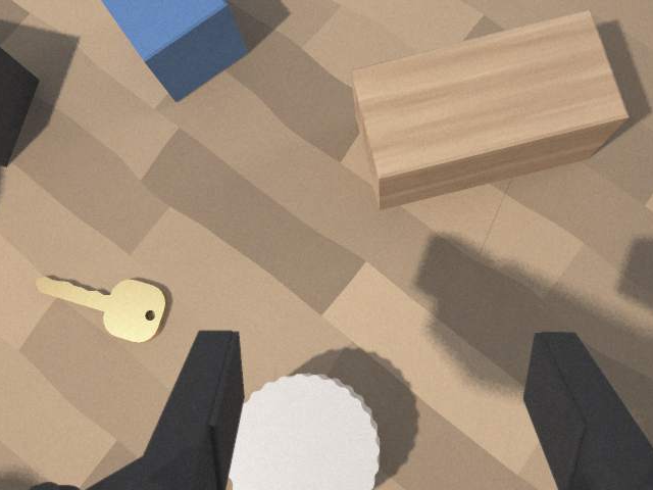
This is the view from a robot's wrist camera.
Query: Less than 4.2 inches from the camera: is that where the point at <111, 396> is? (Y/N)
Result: N
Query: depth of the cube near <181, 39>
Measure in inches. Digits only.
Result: 8.8
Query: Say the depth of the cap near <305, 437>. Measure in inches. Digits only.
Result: 7.9
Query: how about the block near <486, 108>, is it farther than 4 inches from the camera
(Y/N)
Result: Y
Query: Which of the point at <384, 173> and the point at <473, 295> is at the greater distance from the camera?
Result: point at <473, 295>
